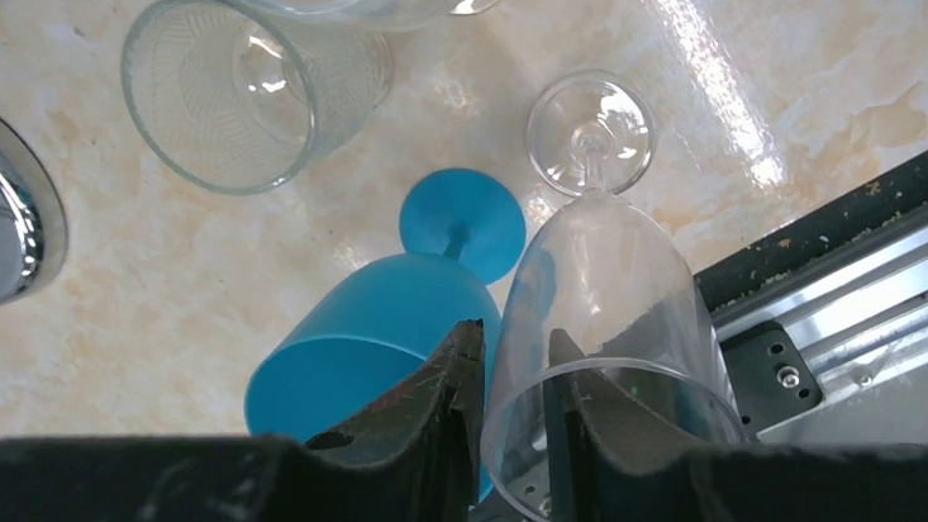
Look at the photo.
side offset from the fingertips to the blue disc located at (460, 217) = Left by 3.3 centimetres.
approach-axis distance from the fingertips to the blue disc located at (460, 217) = 13.9 centimetres.
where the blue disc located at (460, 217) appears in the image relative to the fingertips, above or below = Above.
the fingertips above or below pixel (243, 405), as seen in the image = Above.
